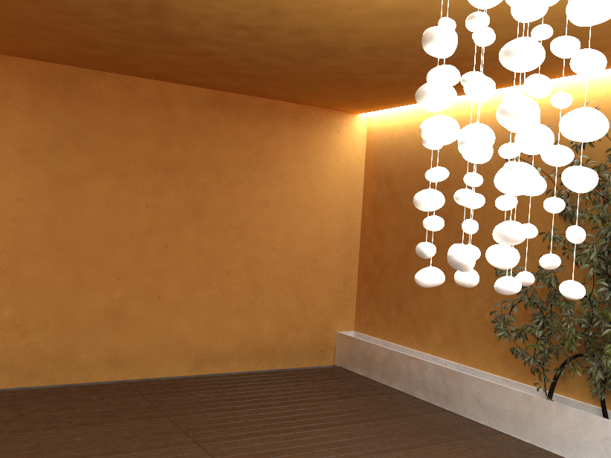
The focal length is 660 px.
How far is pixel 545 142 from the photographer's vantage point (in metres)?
2.58

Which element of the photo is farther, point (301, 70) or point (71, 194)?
point (71, 194)

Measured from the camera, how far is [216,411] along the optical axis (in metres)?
5.66

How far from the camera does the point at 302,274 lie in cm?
754

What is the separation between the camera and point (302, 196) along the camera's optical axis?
7491 millimetres

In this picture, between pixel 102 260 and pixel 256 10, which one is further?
pixel 102 260

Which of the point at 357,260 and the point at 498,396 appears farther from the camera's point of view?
the point at 357,260

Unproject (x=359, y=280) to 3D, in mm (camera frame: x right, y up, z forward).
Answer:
(646, -615, 7899)

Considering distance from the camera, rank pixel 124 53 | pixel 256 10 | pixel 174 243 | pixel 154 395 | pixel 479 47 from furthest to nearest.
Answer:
1. pixel 174 243
2. pixel 154 395
3. pixel 124 53
4. pixel 479 47
5. pixel 256 10

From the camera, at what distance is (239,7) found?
4.11 meters

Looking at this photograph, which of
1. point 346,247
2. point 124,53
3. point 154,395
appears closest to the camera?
point 124,53

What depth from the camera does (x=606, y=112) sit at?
16.9 feet

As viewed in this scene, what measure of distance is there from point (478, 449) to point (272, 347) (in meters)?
2.88

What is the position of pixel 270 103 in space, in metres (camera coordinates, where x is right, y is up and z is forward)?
(-0.39, 1.38, 7.23)

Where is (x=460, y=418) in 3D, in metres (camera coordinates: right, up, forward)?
(1.39, -1.70, 5.91)

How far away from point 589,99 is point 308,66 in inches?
90.7

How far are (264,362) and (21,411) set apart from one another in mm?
2731

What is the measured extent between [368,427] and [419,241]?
7.42 feet

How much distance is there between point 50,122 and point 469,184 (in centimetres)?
461

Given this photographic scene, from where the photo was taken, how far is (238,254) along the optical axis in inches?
280

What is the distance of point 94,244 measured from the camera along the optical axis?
6.34 meters

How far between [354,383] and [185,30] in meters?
4.04

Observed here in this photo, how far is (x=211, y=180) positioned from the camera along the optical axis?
6.92m
